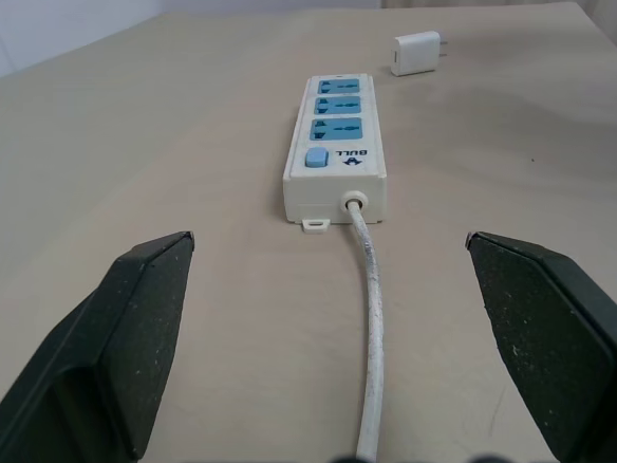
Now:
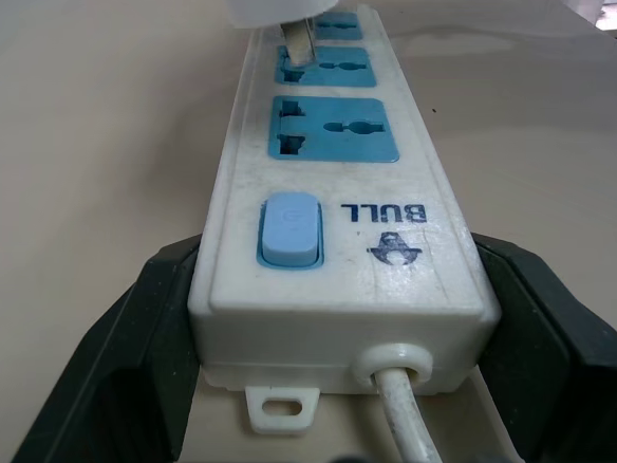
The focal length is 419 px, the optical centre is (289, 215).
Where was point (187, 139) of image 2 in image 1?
hidden
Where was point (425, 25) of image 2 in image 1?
[512, 102]
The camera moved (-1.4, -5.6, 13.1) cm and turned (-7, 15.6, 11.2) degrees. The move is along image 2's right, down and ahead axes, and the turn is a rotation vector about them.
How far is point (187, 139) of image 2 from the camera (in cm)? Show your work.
Match in image 1: hidden, so can't triangulate
Depth ≈ 16.8 cm
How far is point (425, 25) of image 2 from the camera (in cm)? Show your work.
Match in image 1: (512, 102)
Lens distortion: small
Corrected for the turn = (512, 102) rotated by (7, -15.6, -11.2) degrees = (360, 29)
Disparity in x = 360 - 425 = -65 px
Pixels from centre = 360 - 289 = 71 px
Depth = (focal length × move right - pixels from centre × move ahead) / disparity = (419 × (-1.4) - 71 × 13.1) / (-65) = (-586.6 - 930.1) / (-65) = -1516.7 / (-65) = 23.3 cm
